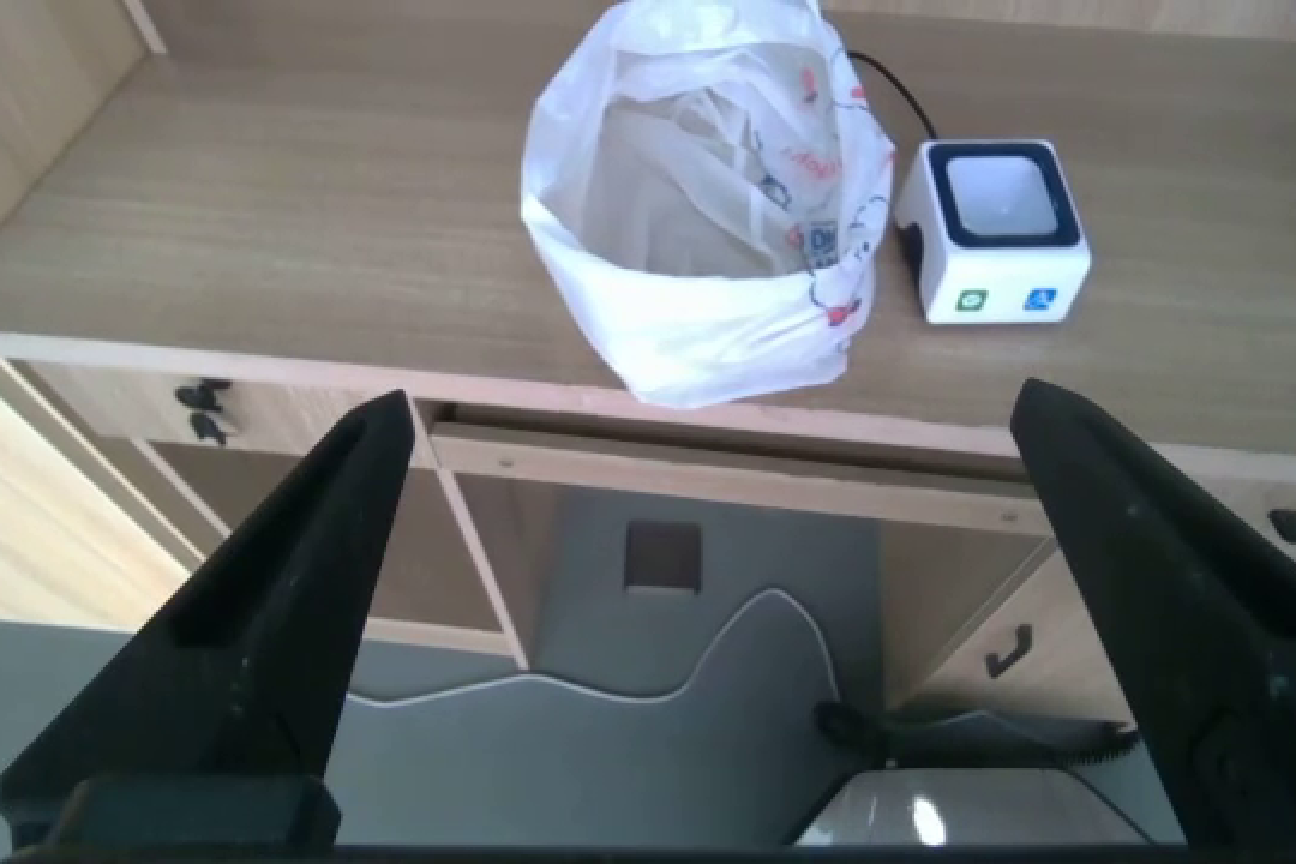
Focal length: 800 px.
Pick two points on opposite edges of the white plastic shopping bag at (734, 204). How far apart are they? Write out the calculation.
Actual size ≈ 20.8 cm
Endpoints: (522, 204), (886, 204)
Size in pixels = 886 − 522 = 364 px
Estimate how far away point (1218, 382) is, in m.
0.495
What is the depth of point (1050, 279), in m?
0.483
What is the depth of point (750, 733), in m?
1.036
